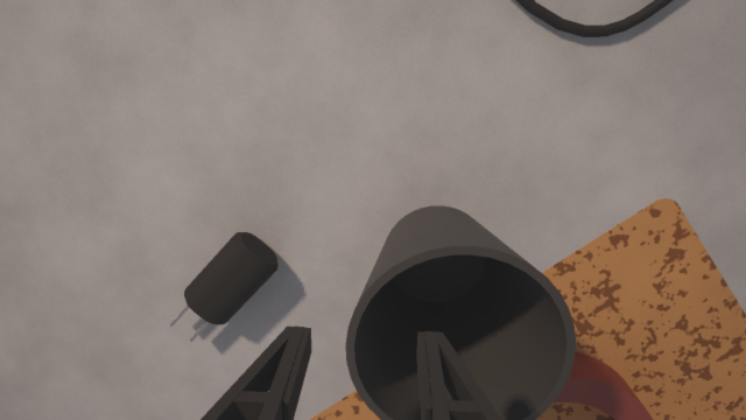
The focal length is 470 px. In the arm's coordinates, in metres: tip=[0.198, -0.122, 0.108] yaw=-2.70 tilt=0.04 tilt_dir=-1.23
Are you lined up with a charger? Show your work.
Charger: pixel (230, 280)
Going straight down, the gripper lands at: (377, 208)
Gap right in the image ≈ -0.068 m
Gap up in the image ≈ -0.031 m
Image right, in the arm's axes = (cos(yaw), sin(yaw)) = (cos(-2.70), sin(-2.70)) = (-0.904, -0.427)
Image up, in the arm's axes = (-sin(yaw), cos(yaw)) = (0.427, -0.904)
Move = gap right × image right + gap up × image up = -0.068 × (-0.904, -0.427) + (-0.031) × (0.427, -0.904) = (0.048, 0.057) m
New position = tip + move = (0.198, -0.122) + (0.048, 0.057) = (0.246, -0.065) m
Distance to move = √(0.048² + 0.057²) = 0.075 m
Lined up (within 0.02 m)? 0.075 ≥ 0.02, so no
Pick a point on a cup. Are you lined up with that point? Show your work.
Cup: pixel (465, 306)
Going straight down, the gripper lands at: (377, 208)
Gap right in the image ≈ 0.046 m
Gap up in the image ≈ -0.045 m
Image right, in the arm's axes = (cos(yaw), sin(yaw)) = (cos(-2.70), sin(-2.70)) = (-0.904, -0.427)
Image up, in the arm's axes = (-sin(yaw), cos(yaw)) = (0.427, -0.904)
Move = gap right × image right + gap up × image up = 0.046 × (-0.904, -0.427) + (-0.045) × (0.427, -0.904) = (-0.061, 0.021) m
New position = tip + move = (0.198, -0.122) + (-0.061, 0.021) = (0.137, -0.101) m
Distance to move = √((-0.061)² + 0.021²) = 0.065 m
Lined up (within 0.02 m)? 0.065 ≥ 0.02, so no
